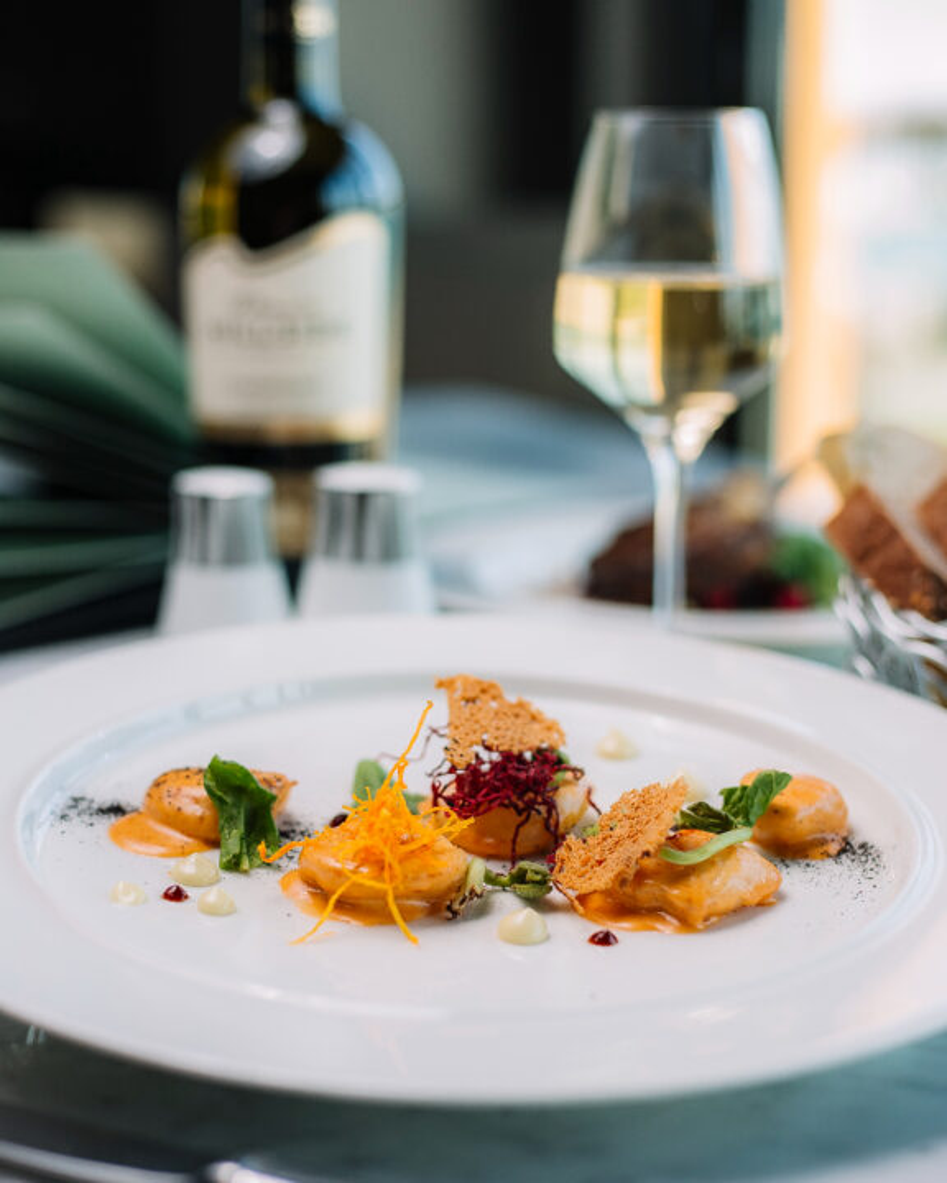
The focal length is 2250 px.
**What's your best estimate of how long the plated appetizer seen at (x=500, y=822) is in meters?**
0.215 meters

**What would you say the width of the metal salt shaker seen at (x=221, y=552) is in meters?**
0.040 meters

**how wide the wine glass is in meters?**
0.085 meters

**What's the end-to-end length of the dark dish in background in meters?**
0.108 meters

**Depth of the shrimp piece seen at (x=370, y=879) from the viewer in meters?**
0.632 meters

